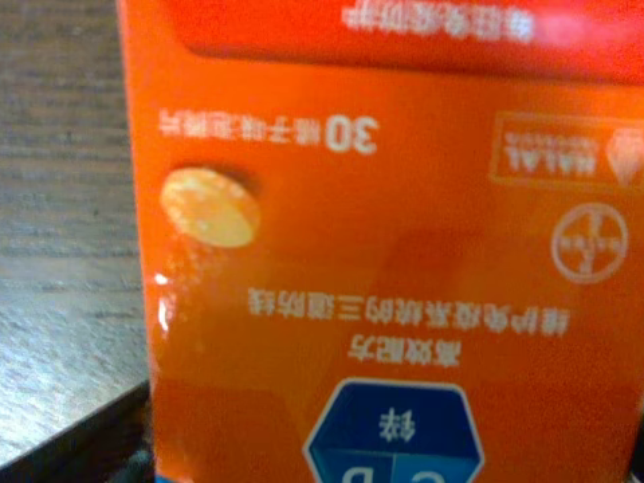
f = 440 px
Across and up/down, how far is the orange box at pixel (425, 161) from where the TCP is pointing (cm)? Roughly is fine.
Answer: right by 1, then up by 6
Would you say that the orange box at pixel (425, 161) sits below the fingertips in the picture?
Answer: no
